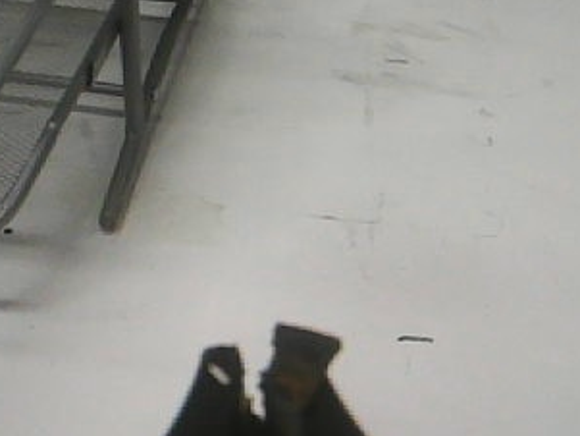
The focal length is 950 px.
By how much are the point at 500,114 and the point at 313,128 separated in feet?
0.346

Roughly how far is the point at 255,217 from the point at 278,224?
0.041ft

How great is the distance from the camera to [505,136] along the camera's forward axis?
521mm

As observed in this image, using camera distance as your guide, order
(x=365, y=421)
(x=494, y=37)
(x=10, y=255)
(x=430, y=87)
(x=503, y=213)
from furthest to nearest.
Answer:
(x=494, y=37)
(x=430, y=87)
(x=503, y=213)
(x=10, y=255)
(x=365, y=421)

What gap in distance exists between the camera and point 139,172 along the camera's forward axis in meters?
0.490

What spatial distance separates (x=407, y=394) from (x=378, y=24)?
279mm

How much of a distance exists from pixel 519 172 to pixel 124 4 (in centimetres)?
22.0

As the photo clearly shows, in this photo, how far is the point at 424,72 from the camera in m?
0.562

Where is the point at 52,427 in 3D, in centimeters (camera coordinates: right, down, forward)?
(-9.4, 8.3, 37.9)

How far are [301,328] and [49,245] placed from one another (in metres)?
0.128

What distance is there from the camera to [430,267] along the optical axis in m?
0.449

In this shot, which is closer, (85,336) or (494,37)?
(85,336)

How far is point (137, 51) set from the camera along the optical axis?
0.464m

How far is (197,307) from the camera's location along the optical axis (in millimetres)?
426

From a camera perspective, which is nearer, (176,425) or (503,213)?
(176,425)

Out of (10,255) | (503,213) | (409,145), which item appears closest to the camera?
(10,255)

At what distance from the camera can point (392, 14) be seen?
0.605 meters

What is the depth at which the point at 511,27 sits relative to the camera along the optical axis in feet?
1.960

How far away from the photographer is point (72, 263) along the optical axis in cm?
44.2

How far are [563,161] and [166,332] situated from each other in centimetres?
23.2

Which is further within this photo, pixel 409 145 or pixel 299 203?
pixel 409 145

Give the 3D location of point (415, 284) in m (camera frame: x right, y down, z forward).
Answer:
(0.057, 0.030, 0.441)

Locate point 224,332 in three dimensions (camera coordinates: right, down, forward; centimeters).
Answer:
(-2.9, 5.0, 41.7)
